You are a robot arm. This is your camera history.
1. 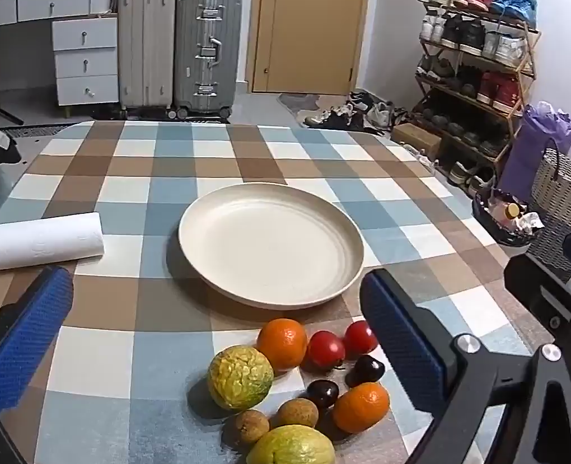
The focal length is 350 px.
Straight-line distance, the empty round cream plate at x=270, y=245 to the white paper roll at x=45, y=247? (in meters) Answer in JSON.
{"estimate_m": 0.270}
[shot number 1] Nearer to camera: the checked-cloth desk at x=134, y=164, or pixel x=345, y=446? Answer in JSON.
{"estimate": "pixel x=345, y=446"}
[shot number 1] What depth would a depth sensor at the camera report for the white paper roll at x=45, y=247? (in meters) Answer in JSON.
{"estimate_m": 0.310}
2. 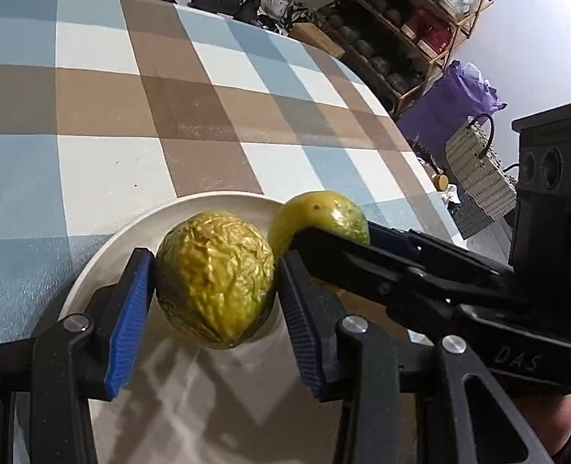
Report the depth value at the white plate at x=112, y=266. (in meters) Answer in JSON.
{"estimate_m": 0.144}
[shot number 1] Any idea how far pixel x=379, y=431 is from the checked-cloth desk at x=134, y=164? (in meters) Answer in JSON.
{"estimate_m": 0.530}
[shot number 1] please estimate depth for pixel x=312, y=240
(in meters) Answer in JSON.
{"estimate_m": 0.461}
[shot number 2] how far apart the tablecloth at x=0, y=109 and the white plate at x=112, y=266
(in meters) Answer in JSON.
{"estimate_m": 0.139}
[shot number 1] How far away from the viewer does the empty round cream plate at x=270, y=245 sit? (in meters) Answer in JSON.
{"estimate_m": 0.438}
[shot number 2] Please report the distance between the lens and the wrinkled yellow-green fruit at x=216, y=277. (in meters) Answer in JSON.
{"estimate_m": 0.102}
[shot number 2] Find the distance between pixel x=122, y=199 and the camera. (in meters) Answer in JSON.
{"estimate_m": 0.192}
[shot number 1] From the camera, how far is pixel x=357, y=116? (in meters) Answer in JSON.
{"estimate_m": 2.410}
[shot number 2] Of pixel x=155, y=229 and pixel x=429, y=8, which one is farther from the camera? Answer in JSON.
{"estimate": "pixel x=429, y=8"}
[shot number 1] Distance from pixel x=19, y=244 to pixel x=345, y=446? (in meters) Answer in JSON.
{"estimate_m": 0.382}
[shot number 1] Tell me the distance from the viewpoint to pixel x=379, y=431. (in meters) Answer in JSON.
{"estimate_m": 0.265}
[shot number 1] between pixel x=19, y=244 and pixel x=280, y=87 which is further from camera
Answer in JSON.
{"estimate": "pixel x=280, y=87"}
